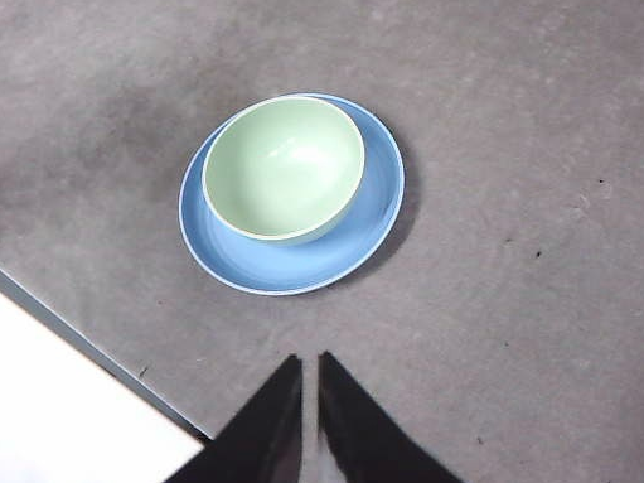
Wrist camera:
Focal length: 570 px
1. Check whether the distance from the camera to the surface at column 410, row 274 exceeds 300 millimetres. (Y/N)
Y
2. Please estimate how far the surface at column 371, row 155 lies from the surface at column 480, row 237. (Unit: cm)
11.8 centimetres
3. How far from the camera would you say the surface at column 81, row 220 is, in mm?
546 millimetres
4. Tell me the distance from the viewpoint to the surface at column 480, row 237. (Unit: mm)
459 millimetres
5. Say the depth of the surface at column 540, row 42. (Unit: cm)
52.8 centimetres
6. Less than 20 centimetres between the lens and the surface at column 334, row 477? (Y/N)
Y
